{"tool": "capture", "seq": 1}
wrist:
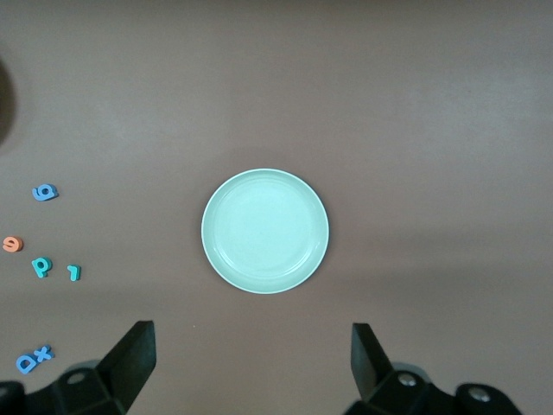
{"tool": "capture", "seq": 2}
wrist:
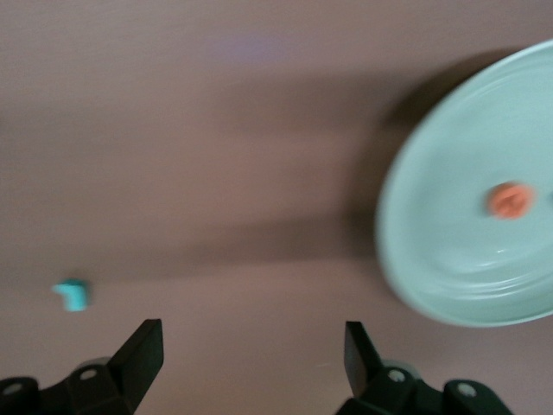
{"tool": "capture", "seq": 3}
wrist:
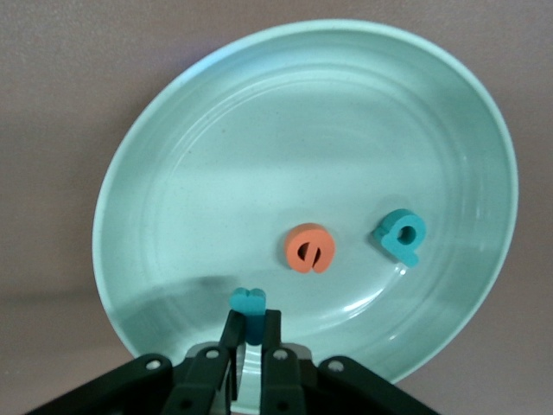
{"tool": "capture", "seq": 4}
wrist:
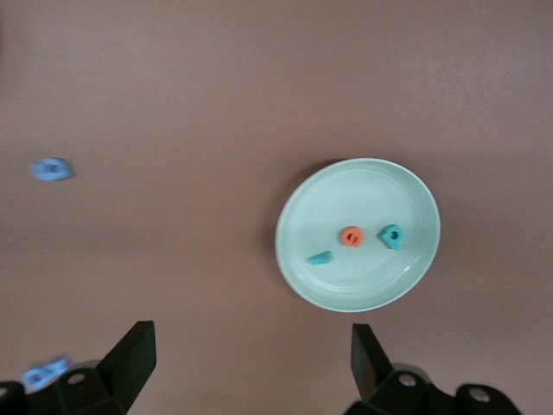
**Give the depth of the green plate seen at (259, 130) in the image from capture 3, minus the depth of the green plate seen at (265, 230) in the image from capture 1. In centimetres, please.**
-39.4

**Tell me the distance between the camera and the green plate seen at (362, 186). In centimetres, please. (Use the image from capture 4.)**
39.9

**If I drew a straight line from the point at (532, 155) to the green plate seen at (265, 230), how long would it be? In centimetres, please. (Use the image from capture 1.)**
44.4

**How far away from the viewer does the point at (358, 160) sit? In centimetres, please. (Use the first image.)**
53.3

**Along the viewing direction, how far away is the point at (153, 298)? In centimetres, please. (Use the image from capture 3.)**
16.0

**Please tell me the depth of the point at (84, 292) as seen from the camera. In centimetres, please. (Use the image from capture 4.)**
42.9

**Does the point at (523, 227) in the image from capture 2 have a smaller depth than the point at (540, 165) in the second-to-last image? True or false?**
False

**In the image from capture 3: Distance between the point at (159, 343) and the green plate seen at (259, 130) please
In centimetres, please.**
11.5

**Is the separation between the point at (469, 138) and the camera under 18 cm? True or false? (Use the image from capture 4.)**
False

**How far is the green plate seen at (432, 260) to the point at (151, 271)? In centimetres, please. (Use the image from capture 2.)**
21.0

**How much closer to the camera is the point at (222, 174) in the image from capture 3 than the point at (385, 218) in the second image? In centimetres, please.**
6.3

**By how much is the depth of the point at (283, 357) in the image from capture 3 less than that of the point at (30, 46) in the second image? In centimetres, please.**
6.8

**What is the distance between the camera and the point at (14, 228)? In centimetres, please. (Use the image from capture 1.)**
54.9

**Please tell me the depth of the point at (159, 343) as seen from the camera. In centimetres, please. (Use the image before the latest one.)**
16.5

